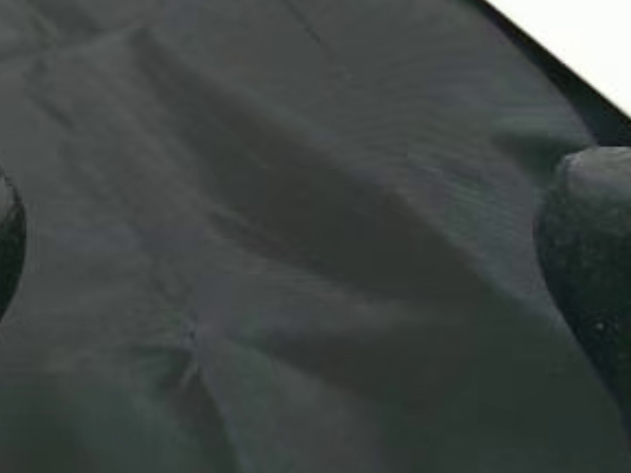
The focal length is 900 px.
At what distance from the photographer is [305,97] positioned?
253 mm

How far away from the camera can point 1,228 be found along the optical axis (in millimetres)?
87

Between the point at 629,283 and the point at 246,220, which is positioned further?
the point at 246,220

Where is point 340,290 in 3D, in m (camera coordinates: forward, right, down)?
(0.212, 0.005, 0.012)

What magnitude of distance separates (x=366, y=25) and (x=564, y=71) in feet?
0.191

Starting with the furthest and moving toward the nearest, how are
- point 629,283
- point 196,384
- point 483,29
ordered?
point 483,29 > point 196,384 > point 629,283

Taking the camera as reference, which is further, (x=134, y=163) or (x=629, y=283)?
(x=134, y=163)

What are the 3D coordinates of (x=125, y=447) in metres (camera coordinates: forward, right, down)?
(0.187, -0.039, 0.043)

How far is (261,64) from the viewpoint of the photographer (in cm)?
26.2

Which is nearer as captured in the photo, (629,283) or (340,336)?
(629,283)

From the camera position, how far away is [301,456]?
0.614 ft

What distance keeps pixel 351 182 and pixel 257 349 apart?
2.11 inches

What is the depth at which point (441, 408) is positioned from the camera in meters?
0.193

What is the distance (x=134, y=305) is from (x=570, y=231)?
132 mm

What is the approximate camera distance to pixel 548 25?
0.272 m

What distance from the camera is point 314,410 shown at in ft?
0.635

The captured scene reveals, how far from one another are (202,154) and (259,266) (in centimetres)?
4.1

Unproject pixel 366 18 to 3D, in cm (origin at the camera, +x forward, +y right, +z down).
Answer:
(27.3, 1.6, -6.7)

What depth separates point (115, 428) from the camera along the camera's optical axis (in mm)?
189

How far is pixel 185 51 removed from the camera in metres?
0.267

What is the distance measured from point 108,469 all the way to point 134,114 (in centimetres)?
10.5

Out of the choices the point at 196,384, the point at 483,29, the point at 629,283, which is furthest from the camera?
the point at 483,29

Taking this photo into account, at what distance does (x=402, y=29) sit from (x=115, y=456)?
0.494 ft
